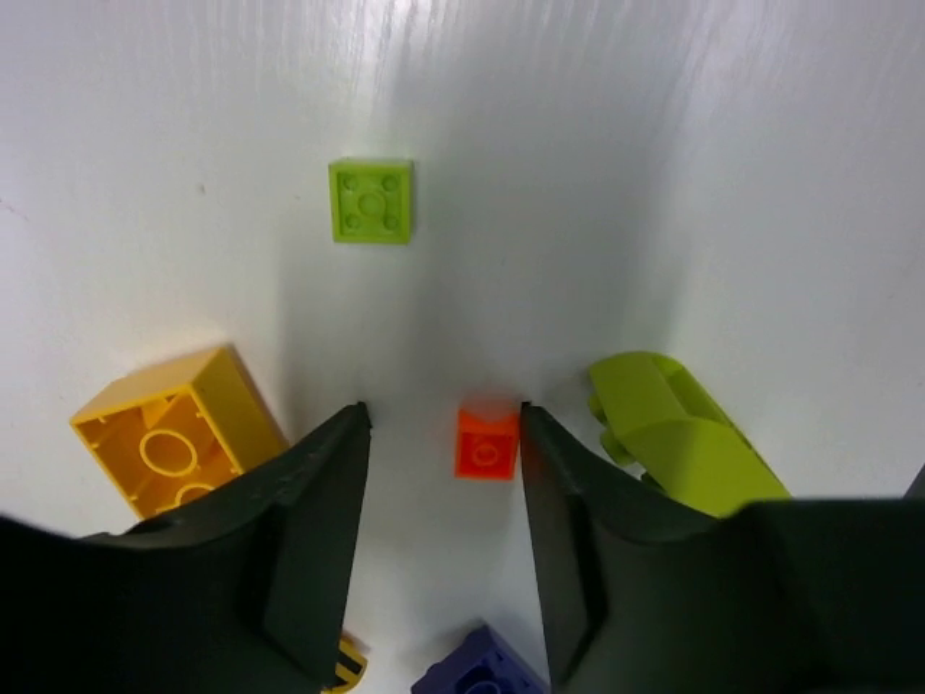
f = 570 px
Which direction should a lid resting on the yellow lego at x=178, y=427 be shifted in the image to cover the green lego at x=370, y=191 instead, right or left?
Right
From the camera's view, to catch the green lego at x=370, y=191 before it topples sideways into the yellow lego at x=178, y=427, put the support on its right or left side?
Left
Suppose the photo is turned upside down. Does the small red-orange lego at x=486, y=441 end up nearer the bottom than the green lego at x=370, y=191?
No
